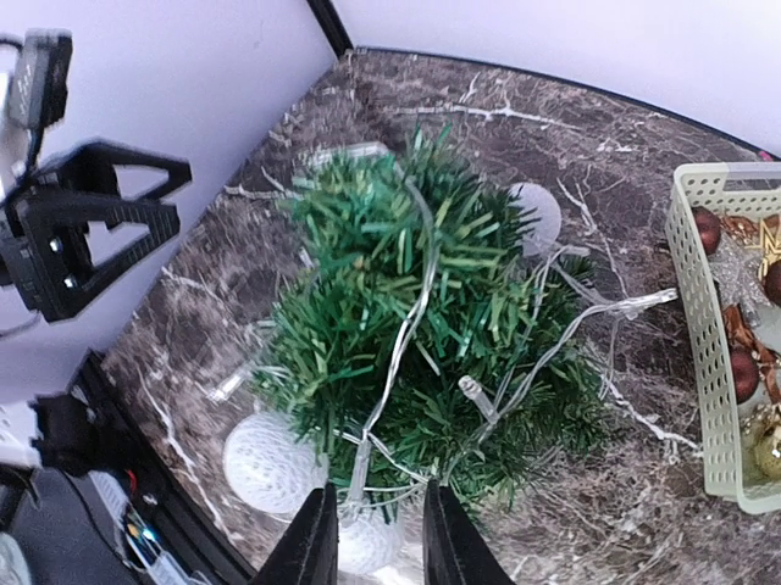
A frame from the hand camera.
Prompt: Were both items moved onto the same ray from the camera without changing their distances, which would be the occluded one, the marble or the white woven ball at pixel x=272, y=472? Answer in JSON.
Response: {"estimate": "the marble"}

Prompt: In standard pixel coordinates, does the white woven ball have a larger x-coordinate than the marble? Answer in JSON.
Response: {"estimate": "no"}

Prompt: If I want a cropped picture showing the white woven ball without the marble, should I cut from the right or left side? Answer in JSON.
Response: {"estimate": "right"}

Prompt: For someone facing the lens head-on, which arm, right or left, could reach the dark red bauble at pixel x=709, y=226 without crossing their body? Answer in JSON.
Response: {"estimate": "left"}

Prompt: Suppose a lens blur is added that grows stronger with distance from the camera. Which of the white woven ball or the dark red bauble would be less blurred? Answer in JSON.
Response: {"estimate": "the white woven ball"}

